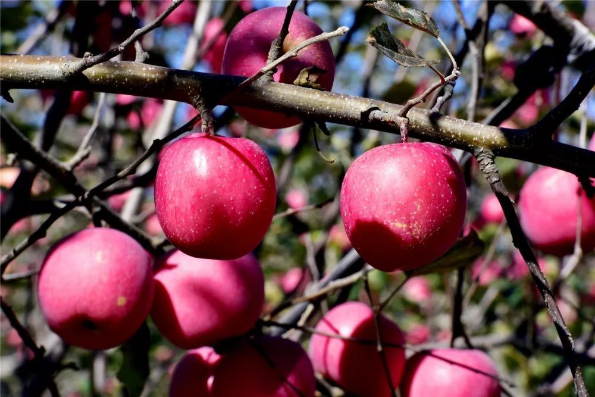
Give the depth of the green leaf at column 454, row 256 relative to the camera. Report lengths in millimeters. Answer in JSON.
Answer: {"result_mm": 663}
Depth of the apple with yellow blemish at column 96, row 288 from the viewer? Report lengths in millimeters. Answer in JSON.
Answer: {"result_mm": 581}
How far away from the viewer does the blurred apple in background at column 257, row 50 sit? Report lengths in millimeters. Answer in JSON.
Answer: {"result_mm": 560}
